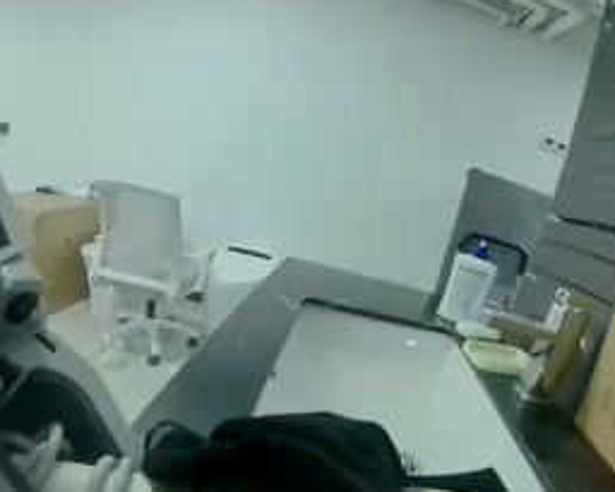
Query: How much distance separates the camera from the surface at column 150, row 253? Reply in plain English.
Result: 1.84 meters.
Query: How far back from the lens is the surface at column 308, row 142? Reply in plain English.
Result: The depth is 2.53 meters.
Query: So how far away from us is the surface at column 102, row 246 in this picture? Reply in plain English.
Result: Estimated at 1.83 meters.
